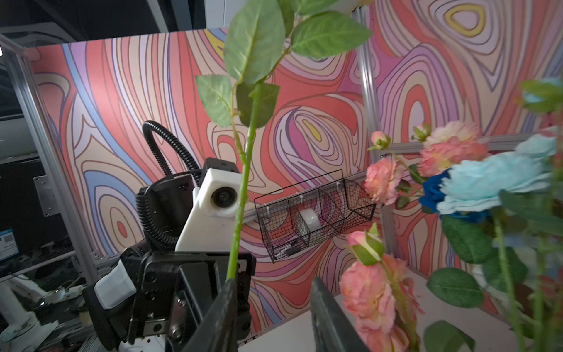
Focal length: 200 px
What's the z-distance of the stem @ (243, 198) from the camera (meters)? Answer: The depth is 0.135 m.
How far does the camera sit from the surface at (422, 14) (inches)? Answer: Around 22.6 in.
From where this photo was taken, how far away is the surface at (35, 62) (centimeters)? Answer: 51.0 cm from the camera.
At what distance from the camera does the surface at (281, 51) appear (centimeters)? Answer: Close to 11.0 cm.
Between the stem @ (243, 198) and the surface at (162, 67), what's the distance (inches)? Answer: Around 24.7 in.
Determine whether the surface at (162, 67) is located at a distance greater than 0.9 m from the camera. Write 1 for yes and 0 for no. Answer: 0
